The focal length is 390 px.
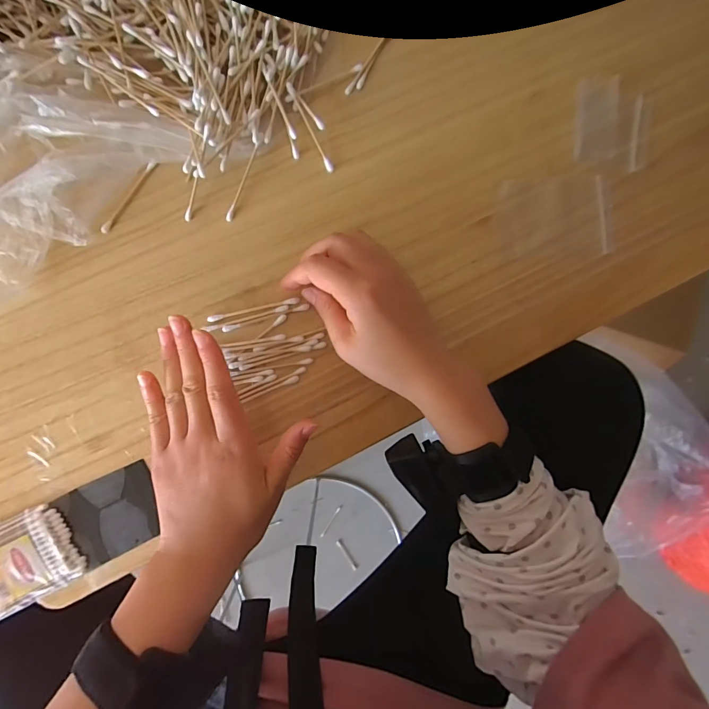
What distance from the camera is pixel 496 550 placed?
25.8cm

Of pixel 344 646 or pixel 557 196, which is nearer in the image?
pixel 557 196

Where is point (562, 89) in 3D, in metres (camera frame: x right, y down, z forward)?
(0.177, -0.225, 0.328)

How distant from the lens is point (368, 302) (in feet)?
0.79

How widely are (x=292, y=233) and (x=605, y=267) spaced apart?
0.880 feet

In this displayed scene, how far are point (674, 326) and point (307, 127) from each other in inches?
37.87

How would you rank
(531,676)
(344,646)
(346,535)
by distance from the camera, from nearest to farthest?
(531,676), (344,646), (346,535)

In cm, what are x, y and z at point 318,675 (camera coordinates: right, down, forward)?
(-2.9, 25.2, 30.4)

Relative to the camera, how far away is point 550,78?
0.33 meters

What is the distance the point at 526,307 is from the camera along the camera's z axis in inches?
12.85

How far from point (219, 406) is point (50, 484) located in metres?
0.17

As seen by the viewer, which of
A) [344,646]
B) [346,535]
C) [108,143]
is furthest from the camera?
[346,535]

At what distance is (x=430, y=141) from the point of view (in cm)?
32.2

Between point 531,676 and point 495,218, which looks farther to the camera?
point 495,218

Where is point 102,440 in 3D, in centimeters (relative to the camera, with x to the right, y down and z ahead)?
(-19.9, 6.8, 30.5)

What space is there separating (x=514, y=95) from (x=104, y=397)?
420 millimetres

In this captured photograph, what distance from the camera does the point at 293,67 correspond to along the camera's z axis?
0.30 metres

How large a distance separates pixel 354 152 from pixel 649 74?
0.26 m

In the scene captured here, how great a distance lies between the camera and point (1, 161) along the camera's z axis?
0.985ft

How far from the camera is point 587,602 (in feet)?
0.80

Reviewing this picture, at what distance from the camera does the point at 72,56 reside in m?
0.28

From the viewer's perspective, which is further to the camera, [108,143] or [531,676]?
[108,143]

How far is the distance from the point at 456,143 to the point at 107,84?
0.28m
